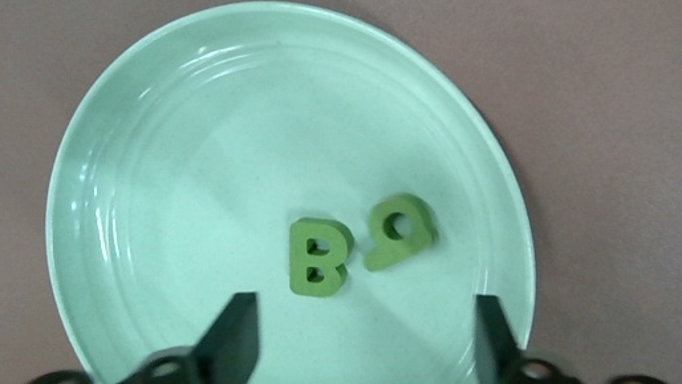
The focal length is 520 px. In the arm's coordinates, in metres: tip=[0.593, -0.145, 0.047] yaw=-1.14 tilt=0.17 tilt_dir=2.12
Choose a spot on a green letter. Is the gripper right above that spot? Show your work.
Green letter: pixel (320, 243)
Going straight down, the gripper lands at: (392, 278)
Error right in the image ≈ -0.030 m
Error up in the image ≈ 0.014 m
Image right, in the arm's axes = (cos(yaw), sin(yaw)) = (cos(-1.14), sin(-1.14)) = (0.418, -0.909)
Image up, in the arm's axes = (-sin(yaw), cos(yaw)) = (0.909, 0.418)
Move = error right × image right + error up × image up = -0.030 × (0.418, -0.909) + 0.014 × (0.909, 0.418) = (0.000, 0.033) m
Target = tip + move = (0.593, -0.145) + (0.000, 0.033) = (0.593, -0.112) m
Distance to move = √(0.000² + 0.033²) = 0.033 m
Lined up (within 0.02 m)? 0.033 ≥ 0.02, so no
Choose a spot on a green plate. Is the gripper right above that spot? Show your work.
Green plate: pixel (250, 120)
Going straight down, the gripper lands at: (392, 278)
Error right in the image ≈ -0.059 m
Error up in the image ≈ 0.065 m
Image right, in the arm's axes = (cos(yaw), sin(yaw)) = (cos(-1.14), sin(-1.14)) = (0.418, -0.909)
Image up, in the arm's axes = (-sin(yaw), cos(yaw)) = (0.909, 0.418)
Move = error right × image right + error up × image up = -0.059 × (0.418, -0.909) + 0.065 × (0.909, 0.418) = (0.034, 0.081) m
Target = tip + move = (0.593, -0.145) + (0.034, 0.081) = (0.627, -0.064) m
Distance to move = √(0.034² + 0.081²) = 0.088 m
Lined up (within 0.02 m)? 0.088 ≥ 0.02, so no
